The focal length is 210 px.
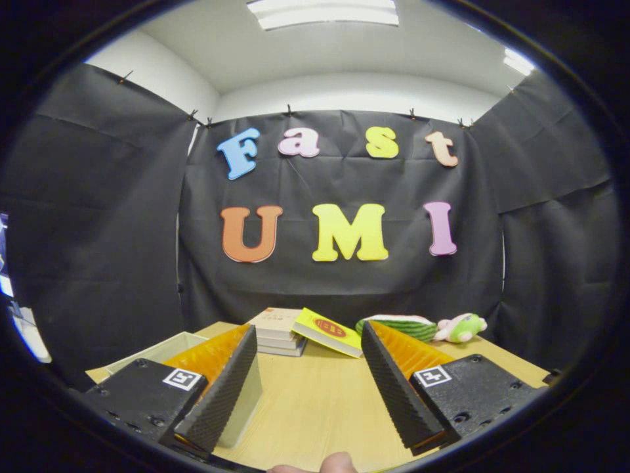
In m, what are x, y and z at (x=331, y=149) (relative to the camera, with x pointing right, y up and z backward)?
(0.096, 0.556, -1.108)

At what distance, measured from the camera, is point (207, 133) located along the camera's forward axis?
122.9cm

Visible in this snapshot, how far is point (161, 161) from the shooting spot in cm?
92.4

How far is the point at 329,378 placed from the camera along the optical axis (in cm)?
43.3

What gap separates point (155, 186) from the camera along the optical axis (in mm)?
903

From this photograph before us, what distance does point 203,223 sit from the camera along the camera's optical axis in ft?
3.567

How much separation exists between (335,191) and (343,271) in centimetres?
45.4

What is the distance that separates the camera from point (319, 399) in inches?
13.42

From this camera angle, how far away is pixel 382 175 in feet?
3.449

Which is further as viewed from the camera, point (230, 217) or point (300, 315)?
point (230, 217)

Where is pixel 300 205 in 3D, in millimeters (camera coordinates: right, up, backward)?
(-73, 176, -1065)

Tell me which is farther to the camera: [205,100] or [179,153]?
[205,100]

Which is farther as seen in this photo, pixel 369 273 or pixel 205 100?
pixel 205 100

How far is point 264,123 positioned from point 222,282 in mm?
1153

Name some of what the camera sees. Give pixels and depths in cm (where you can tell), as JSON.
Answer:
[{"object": "light wooden table", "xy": [319, 407]}, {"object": "pale storage box", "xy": [163, 349], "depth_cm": 29.4}, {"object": "watermelon-slice plush", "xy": [398, 325]}, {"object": "yellow book", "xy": [329, 332], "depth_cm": 61.8}]

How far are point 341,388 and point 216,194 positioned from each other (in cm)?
121.7

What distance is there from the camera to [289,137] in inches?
45.46

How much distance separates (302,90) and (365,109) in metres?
0.651
